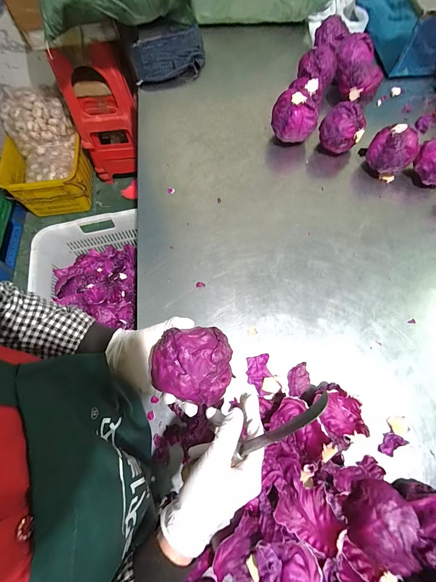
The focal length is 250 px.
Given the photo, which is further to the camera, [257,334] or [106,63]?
[106,63]

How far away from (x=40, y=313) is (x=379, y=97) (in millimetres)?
1082

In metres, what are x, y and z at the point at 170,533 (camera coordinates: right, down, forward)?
(-0.045, 0.232, 0.244)

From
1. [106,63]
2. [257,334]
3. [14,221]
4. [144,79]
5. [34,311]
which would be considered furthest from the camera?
[14,221]

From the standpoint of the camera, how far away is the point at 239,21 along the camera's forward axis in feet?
3.092

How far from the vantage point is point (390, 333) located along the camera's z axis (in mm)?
524

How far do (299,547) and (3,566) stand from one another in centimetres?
40.0

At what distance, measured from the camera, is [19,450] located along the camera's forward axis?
0.172 m

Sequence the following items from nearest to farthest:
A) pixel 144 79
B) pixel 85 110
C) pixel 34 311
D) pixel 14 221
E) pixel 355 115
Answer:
1. pixel 34 311
2. pixel 355 115
3. pixel 144 79
4. pixel 85 110
5. pixel 14 221

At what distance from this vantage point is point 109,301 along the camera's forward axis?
88.4 cm

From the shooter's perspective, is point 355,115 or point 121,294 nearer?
point 355,115

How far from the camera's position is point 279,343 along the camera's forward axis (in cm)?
52.1

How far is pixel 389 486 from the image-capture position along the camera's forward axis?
14.55 inches

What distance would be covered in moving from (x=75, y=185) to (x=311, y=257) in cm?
141.1

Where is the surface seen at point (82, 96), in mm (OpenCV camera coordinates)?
(-683, -983, 1283)

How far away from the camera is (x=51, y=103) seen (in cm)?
143.5

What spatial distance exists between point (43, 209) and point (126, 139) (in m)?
0.660

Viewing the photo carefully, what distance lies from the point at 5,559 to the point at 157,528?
16.0 centimetres

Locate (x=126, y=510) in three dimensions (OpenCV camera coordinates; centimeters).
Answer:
(-9.2, 22.1, 25.6)

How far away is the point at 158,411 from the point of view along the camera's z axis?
0.476 m

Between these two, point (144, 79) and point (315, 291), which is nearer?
point (315, 291)

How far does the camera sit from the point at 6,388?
0.601 ft

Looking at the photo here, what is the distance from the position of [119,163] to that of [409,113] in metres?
1.491
